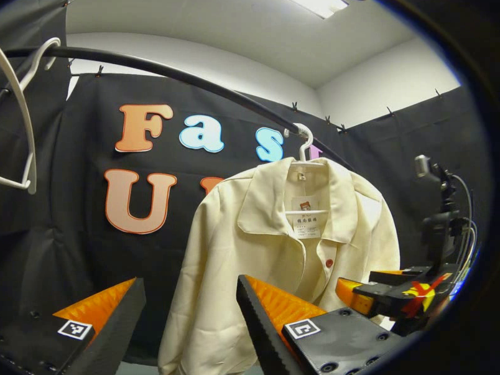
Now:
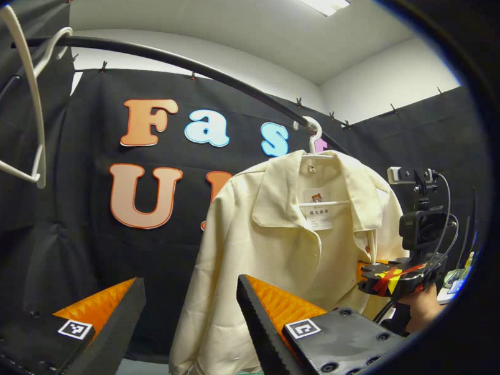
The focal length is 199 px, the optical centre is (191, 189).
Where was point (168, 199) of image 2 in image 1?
[162, 205]
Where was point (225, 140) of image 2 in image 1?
[220, 146]
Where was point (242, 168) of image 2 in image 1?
[231, 174]
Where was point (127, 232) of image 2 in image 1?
[122, 237]
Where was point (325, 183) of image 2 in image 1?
[315, 191]
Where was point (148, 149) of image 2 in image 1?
[143, 155]
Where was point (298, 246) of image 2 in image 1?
[283, 254]
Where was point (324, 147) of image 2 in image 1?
[319, 152]
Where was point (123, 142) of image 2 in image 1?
[118, 147]
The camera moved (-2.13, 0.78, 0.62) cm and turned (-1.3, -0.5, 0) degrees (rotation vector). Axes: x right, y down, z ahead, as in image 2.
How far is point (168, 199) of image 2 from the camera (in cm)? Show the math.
In image 1: (162, 205)
Lens distortion: small
Corrected for the turn = (162, 205) rotated by (1.3, 0.5, 0) degrees = (164, 200)
Parallax in x = 164 - 168 = -4 px, too small to triangulate
Depth by eye: about 86.0 cm
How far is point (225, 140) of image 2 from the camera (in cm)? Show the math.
In image 1: (220, 146)
Lens distortion: too large to triangulate
Depth by eye: about 96.6 cm
